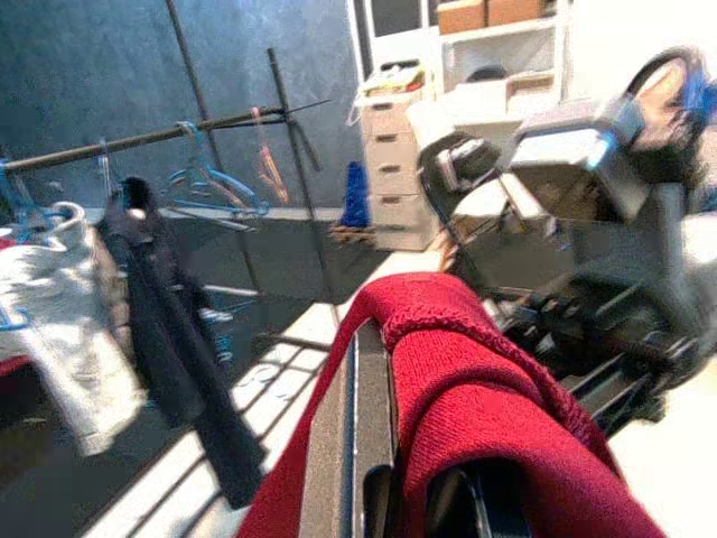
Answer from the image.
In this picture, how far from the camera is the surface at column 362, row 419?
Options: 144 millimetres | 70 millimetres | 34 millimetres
70 millimetres
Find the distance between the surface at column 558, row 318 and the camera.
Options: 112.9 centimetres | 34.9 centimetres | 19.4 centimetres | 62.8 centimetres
19.4 centimetres
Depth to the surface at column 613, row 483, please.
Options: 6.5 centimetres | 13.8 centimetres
6.5 centimetres
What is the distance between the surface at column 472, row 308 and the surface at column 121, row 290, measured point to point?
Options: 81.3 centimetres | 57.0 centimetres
81.3 centimetres
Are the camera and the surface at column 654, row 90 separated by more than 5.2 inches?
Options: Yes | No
Yes
